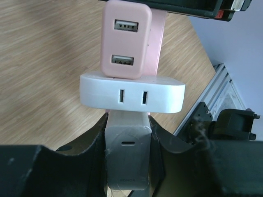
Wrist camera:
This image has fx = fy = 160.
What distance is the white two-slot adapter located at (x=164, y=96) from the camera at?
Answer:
9.2 cm
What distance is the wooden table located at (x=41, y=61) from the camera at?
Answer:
25.9 cm
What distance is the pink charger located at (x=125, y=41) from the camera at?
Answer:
9.3 cm
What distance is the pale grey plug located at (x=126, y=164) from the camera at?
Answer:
10.8 cm
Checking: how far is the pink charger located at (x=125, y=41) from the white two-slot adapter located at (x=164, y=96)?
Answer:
3.9 cm
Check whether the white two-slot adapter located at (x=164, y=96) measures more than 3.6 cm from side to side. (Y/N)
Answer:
N
